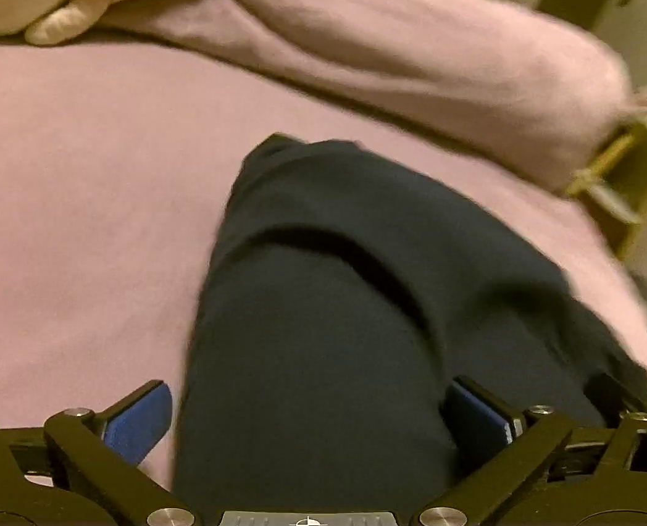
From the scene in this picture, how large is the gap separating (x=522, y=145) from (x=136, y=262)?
1.731 feet

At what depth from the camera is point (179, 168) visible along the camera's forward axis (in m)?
0.32

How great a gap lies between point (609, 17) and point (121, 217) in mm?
3392

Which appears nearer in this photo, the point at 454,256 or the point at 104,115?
the point at 454,256

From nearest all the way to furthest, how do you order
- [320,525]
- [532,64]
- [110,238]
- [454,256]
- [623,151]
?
[320,525] → [454,256] → [110,238] → [532,64] → [623,151]

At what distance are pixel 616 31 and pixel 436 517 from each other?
131.03 inches

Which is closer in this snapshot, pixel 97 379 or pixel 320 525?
pixel 320 525

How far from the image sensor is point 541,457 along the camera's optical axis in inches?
2.95

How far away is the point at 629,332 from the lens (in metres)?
0.42

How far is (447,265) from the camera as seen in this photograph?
6.70 inches

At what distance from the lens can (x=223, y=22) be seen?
51.2 centimetres

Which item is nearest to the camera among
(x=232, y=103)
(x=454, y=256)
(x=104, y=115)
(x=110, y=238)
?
(x=454, y=256)

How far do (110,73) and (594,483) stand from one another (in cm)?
49.0

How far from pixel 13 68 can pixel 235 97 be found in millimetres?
241

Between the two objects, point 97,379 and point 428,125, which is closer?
point 97,379

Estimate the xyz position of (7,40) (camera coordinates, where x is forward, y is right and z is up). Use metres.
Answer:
(0.405, -0.371, 0.269)

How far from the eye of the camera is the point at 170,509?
61 millimetres

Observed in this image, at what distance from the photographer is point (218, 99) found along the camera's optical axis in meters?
0.44

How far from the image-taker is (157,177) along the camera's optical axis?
1.002 ft

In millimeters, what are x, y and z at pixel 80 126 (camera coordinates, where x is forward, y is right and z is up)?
(318, -191, 110)

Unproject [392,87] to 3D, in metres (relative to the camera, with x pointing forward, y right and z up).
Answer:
(0.533, 0.085, 0.214)

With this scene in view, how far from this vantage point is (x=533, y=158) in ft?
1.93

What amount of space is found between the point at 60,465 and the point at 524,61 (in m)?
0.64
